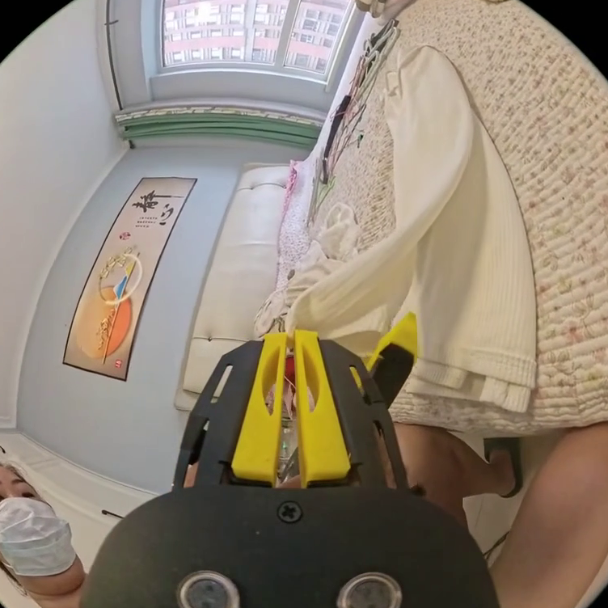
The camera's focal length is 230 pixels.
Prompt: In terms of distance to the camera, which is greater: the spot at pixel (x=488, y=383) or the spot at pixel (x=446, y=444)? Tell me briefly.
Response: Farther: the spot at pixel (x=446, y=444)

Prompt: Is the spot at pixel (x=231, y=161) less than 5m out from the lens? True or false?
Response: True

Prompt: the depth at the spot at pixel (x=470, y=418)? Round it. Tell me briefly.
Response: About 0.20m from the camera.

Prompt: Depth order question: does the spot at pixel (x=111, y=180) come after the spot at pixel (x=94, y=390) going away from the camera? True or false?
Response: True

Prompt: From where this photo was taken, how far away is the spot at pixel (x=219, y=317)? Round it. Tell me briefly.
Response: Approximately 1.35m.

Prompt: How far apart are the spot at pixel (x=94, y=390) and the spot at pixel (x=470, y=418) in real space, point to point? Round it. Tell me briefly.
Response: About 1.99m, straight-line.

